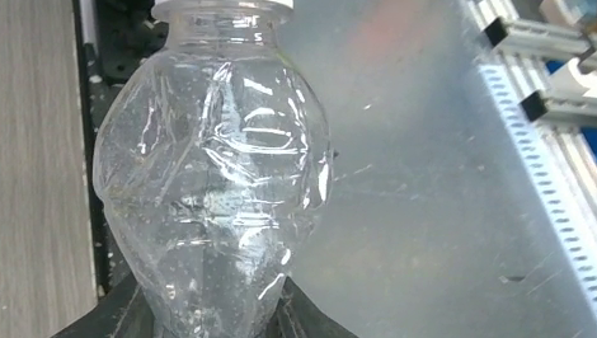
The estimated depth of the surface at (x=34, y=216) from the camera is 35cm.
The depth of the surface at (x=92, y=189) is 38cm.
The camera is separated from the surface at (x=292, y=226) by 11cm.
